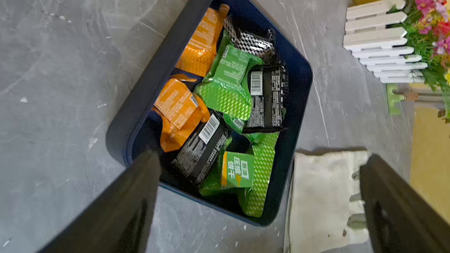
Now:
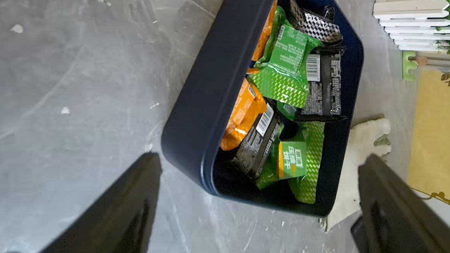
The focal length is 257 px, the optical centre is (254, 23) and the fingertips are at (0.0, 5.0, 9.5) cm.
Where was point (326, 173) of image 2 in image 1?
[276, 188]
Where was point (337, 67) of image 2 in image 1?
[277, 82]
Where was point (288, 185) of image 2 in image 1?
[237, 198]
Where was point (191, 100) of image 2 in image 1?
[130, 99]
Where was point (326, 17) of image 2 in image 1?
[267, 38]
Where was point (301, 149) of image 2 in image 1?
[247, 162]
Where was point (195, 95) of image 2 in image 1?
[134, 96]
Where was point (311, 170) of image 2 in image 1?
[260, 185]
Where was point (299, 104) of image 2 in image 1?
[243, 116]
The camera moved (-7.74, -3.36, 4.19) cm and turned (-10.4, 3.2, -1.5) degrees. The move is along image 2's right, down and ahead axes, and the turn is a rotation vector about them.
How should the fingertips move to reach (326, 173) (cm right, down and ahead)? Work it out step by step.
Same point in image 1: (276, 188)
Lens distortion: small
Without the rotation = (276, 188) rotated by (10.4, -3.2, 1.5) degrees = (257, 128)
Parallax in x = 257 - 326 = -69 px
Pixels from centre = 257 - 254 = 3 px
Depth = (focal length * move right - pixels from centre * move ahead) / parallax = (257 * (-7.74) - 3 * 4.19) / (-69) = (-1989.18 - 12.57) / (-69) = -2001.75 / (-69) = 29.0 cm
Right of the camera: about 8.1 cm
Down from the camera: about 15.9 cm
Offset = (right, down, depth) - fingertips = (8.1, 15.9, 29.0) - (0.0, 5.0, 9.5) = (8.1, 10.9, 19.5) cm
Between the fingers? no
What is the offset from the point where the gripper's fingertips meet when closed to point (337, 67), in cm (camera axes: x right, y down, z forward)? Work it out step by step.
Same point in image 1: (277, 82)
Lens distortion: small
Without the rotation = (277, 82) rotated by (10.4, -3.2, 1.5) degrees = (261, 35)
Parallax in x = 261 - 337 = -76 px
Pixels from centre = 261 - 254 = 7 px
Depth = (focal length * move right - pixels from centre * move ahead) / parallax = (257 * (-7.74) - 7 * 4.19) / (-76) = (-1989.18 - 29.33) / (-76) = -2018.51 / (-76) = 26.6 cm
Right of the camera: about 8.6 cm
Down from the camera: about 4.4 cm
Offset = (right, down, depth) - fingertips = (8.6, 4.4, 26.6) - (0.0, 5.0, 9.5) = (8.6, -0.6, 17.1) cm
Between the fingers? no
